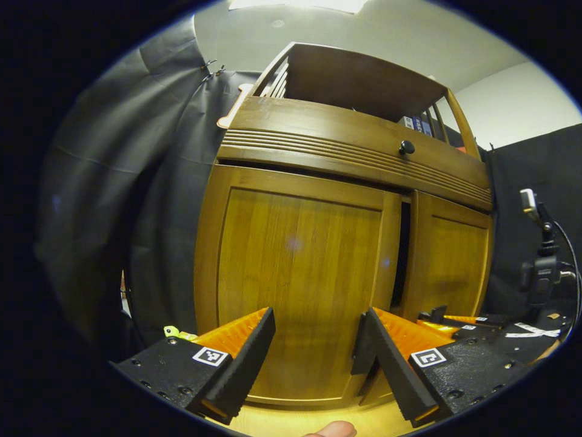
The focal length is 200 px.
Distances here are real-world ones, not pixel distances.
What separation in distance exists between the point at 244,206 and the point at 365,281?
0.186m

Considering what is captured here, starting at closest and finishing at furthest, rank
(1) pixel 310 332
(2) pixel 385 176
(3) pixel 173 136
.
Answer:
1. (1) pixel 310 332
2. (2) pixel 385 176
3. (3) pixel 173 136

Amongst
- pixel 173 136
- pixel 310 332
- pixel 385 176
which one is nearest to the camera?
pixel 310 332

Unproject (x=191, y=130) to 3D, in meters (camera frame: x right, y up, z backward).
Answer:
(-0.394, 0.371, -0.598)

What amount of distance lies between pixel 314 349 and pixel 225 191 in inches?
10.38

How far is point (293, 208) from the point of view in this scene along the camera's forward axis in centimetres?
23.4

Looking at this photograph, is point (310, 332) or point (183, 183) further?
point (183, 183)

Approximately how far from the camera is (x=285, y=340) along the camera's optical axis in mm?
210

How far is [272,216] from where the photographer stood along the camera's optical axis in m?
0.230

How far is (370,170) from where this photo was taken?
0.246 metres

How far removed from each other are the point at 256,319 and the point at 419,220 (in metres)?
0.252

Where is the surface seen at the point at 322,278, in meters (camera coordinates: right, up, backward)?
(0.036, -0.084, -0.224)

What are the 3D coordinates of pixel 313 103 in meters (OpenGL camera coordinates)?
(0.029, 0.219, -0.272)

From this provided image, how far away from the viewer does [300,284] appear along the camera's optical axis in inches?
8.74

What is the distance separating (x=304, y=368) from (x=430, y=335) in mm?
224

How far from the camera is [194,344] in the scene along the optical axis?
0.072 m

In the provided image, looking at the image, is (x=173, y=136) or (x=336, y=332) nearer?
(x=336, y=332)

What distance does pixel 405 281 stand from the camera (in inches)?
8.86

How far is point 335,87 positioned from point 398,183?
583 mm

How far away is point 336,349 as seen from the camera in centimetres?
20.9

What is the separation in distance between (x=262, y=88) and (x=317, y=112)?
16.7cm

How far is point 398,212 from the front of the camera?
24.1 centimetres

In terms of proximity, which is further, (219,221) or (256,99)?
(256,99)
